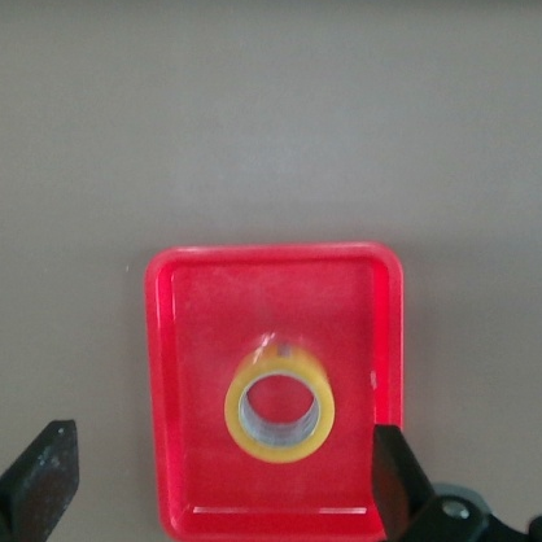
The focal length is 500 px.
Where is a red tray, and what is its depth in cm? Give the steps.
Location: (329, 297)
Edge pixels: (152, 394), (401, 394)
Size in the image = 401 - 152 = 249 px
True size ≈ 26.7 cm
Distance from the camera = focal length × true size / size in the image = 500 × 26.7 / 249 = 53.6 cm
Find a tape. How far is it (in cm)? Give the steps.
Location: (275, 442)
Edge pixels: (279, 344), (279, 462)
Size in the image = 462 - 344 = 118 px
True size ≈ 12.1 cm
Distance from the camera = focal length × true size / size in the image = 500 × 12.1 / 118 = 51.3 cm
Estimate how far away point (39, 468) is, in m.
0.124
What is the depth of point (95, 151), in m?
0.543
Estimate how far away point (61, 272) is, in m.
0.560
